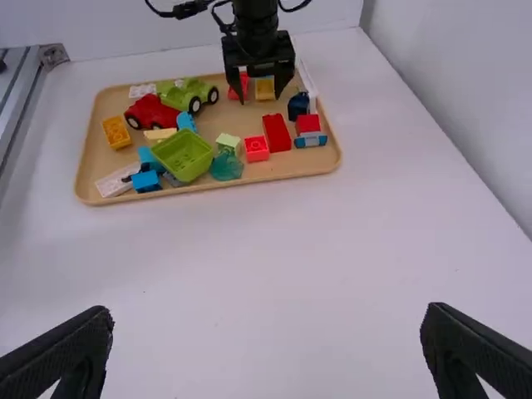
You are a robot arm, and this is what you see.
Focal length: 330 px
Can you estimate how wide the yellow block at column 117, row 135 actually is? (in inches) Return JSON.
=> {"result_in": 1.2}
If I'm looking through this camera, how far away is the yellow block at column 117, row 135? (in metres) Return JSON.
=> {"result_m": 0.487}
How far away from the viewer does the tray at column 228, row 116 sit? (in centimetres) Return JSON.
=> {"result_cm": 54.3}
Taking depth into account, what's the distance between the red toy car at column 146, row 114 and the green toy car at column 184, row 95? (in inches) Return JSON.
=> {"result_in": 2.6}
